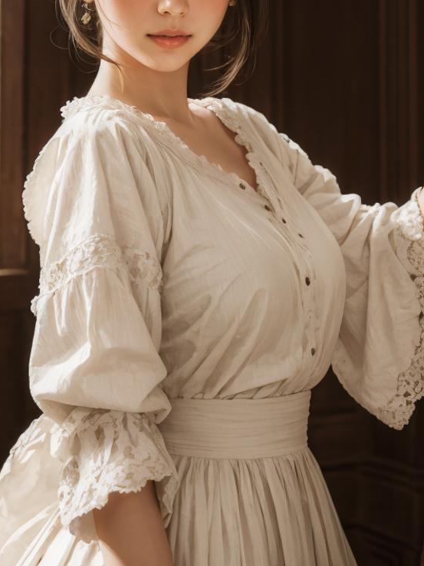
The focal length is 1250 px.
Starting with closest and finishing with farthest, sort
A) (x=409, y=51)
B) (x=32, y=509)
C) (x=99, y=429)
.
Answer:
1. (x=99, y=429)
2. (x=32, y=509)
3. (x=409, y=51)

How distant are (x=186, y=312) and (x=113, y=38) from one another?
0.44m

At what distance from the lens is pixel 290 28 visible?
2.94 meters

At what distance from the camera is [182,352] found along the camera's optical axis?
1.73 meters

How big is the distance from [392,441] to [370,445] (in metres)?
0.09

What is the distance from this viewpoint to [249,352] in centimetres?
173

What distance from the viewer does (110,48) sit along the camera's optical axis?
1.88 meters

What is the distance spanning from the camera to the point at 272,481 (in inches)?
70.7

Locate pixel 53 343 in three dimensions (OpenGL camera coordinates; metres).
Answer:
(-0.20, -0.08, -1.62)

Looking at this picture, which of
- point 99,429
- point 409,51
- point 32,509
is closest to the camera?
point 99,429

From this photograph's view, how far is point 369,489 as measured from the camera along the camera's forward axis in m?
3.04

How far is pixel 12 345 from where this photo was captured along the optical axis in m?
2.81

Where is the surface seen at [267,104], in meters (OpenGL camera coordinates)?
(0.13, 0.42, -2.93)

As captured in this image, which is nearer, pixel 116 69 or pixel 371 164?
pixel 116 69

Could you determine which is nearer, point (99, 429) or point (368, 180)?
point (99, 429)

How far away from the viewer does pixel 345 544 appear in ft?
6.21

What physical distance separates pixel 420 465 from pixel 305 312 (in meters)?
1.25

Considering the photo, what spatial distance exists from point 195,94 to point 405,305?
1.07m

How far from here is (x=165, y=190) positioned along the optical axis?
173cm

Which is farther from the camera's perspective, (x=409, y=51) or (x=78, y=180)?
(x=409, y=51)

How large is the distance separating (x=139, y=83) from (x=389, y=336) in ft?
1.81

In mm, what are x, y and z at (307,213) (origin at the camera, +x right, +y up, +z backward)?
(147, 106, -1924)

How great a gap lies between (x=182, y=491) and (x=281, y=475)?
0.15 m
